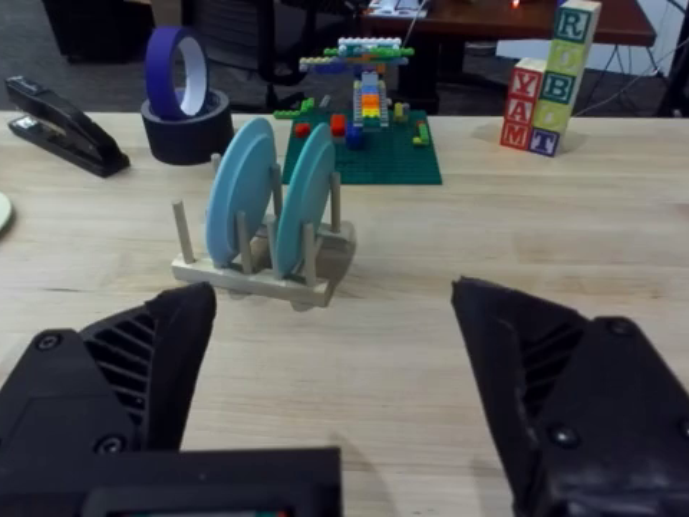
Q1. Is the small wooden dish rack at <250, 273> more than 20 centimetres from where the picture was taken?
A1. yes

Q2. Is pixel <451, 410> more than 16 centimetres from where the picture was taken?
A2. yes

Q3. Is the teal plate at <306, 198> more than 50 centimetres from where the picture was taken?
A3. no

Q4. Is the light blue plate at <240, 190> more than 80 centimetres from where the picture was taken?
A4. no

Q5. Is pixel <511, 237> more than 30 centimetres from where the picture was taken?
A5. yes

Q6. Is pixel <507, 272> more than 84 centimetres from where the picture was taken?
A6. no

